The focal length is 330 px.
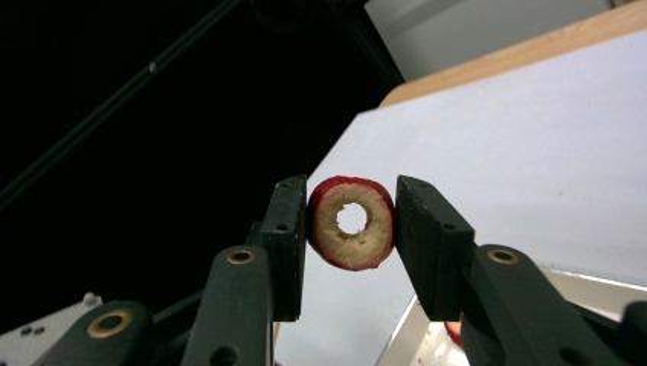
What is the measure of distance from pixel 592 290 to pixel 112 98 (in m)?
1.283

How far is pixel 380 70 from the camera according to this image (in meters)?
1.515

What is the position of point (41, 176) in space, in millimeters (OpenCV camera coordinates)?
(-847, -20, 992)

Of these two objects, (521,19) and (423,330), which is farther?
(521,19)

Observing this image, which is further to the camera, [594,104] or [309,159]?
[309,159]

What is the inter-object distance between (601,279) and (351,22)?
148.1 cm

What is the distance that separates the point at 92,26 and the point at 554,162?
1.323 m

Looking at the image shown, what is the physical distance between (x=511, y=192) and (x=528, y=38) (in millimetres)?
1431

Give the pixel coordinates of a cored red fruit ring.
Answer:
(351, 223)

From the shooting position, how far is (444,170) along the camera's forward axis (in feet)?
1.051

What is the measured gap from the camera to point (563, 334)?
0.158 ft

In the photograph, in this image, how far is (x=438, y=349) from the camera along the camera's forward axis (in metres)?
0.197

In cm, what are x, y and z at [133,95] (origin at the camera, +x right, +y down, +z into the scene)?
(-63.9, -29.5, 111.2)

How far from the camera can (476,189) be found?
273 millimetres

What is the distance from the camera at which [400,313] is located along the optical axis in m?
0.238

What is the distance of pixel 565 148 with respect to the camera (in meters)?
0.240

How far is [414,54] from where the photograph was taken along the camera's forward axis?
1.719 meters

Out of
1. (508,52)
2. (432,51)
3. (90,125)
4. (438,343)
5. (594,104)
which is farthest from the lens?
(432,51)
